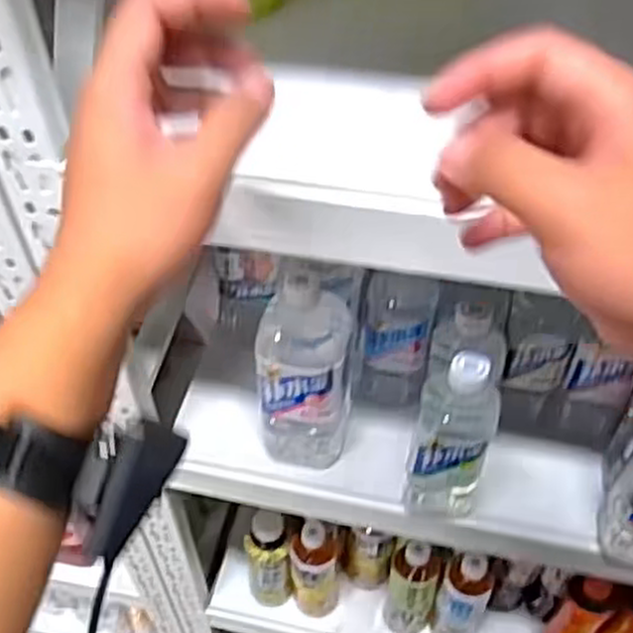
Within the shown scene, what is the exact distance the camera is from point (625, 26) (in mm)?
706

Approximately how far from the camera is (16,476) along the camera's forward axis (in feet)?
1.05

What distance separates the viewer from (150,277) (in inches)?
13.24

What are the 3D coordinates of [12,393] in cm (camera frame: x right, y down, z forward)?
(-13.1, 3.4, 32.6)

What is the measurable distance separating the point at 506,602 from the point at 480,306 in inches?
23.69

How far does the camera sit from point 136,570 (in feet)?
3.40

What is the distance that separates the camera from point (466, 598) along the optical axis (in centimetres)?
95.3

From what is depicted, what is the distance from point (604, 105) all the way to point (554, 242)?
0.175 ft

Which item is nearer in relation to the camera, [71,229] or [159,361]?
[71,229]

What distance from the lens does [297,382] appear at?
0.68 metres

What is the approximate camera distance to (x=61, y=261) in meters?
0.34

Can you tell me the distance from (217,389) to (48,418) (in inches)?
20.33

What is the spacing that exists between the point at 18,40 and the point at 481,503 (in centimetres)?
54.4

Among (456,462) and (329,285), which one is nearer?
(456,462)

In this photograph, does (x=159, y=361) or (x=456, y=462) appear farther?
(x=159, y=361)

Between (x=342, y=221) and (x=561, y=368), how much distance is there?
341mm

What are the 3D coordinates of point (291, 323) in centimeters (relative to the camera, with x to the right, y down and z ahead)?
(-2.3, 0.9, 68.7)

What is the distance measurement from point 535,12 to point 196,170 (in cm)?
48.0

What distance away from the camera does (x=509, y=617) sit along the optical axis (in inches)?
42.31

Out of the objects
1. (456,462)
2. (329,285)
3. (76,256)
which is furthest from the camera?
(329,285)

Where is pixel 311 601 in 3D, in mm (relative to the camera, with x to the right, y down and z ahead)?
(-8, 410, 1064)

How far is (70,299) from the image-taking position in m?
0.33

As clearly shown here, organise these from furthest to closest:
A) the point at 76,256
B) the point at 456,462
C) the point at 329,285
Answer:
the point at 329,285 → the point at 456,462 → the point at 76,256
